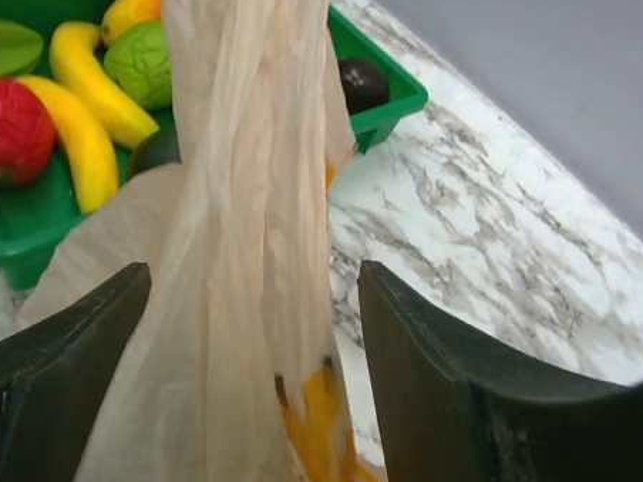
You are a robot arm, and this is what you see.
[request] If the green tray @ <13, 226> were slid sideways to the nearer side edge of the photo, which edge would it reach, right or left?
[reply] Left
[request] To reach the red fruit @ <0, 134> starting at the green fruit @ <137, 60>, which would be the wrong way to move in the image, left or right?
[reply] Right
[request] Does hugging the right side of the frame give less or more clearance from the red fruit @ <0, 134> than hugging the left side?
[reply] More
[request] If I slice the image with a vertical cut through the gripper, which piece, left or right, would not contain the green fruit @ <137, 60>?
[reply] Right
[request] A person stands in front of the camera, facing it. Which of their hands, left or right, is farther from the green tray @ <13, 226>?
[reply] Left
